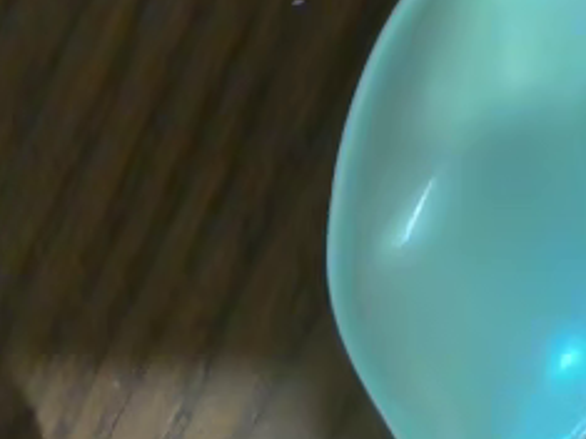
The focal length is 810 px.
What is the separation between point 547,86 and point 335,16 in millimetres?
21

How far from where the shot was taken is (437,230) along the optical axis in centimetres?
7.7

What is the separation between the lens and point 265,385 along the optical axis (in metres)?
0.092

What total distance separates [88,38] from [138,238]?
2.1cm

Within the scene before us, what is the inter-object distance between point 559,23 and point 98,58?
4.4 centimetres

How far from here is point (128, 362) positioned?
3.70 inches

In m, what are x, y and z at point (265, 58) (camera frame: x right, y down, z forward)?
(-0.002, -0.016, 0.080)

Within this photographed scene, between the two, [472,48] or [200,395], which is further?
[200,395]

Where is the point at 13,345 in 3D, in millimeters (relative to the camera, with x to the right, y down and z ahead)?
(-31, 14, 96)

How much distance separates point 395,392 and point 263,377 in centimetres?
1.7

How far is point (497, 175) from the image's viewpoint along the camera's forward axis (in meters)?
0.075

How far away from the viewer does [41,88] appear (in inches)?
3.33

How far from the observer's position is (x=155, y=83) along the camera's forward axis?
83 millimetres

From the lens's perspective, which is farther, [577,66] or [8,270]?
[8,270]

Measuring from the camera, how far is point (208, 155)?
84 millimetres

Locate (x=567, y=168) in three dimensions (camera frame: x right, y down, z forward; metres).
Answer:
(0.026, -0.005, 0.074)

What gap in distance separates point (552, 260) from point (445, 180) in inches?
0.52

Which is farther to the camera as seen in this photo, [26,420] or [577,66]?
[26,420]

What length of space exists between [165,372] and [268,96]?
34 mm

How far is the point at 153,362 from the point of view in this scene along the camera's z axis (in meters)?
0.093

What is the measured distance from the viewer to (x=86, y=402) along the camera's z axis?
0.096 metres
